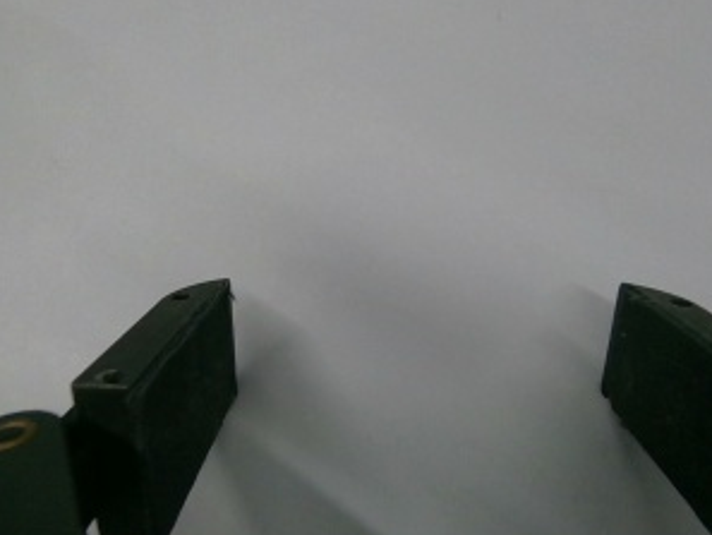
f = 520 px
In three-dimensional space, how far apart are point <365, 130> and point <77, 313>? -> Around 8.2 cm.
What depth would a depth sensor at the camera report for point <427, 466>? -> That's 9.9 cm.
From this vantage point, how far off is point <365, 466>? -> 10.0 cm or so.
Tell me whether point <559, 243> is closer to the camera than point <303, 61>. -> yes
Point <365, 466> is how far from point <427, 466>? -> Just about 1.2 cm.
